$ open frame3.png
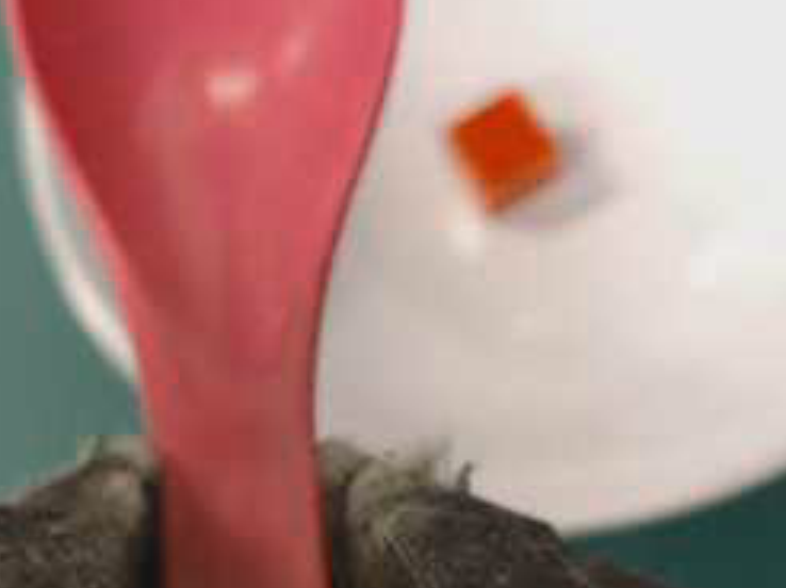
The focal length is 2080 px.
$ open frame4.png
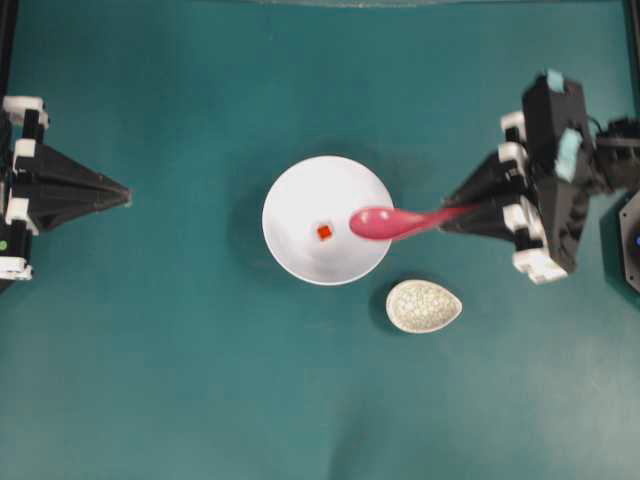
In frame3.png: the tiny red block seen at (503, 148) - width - 1.5 centimetres
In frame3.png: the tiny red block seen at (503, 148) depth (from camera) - 34.5 centimetres
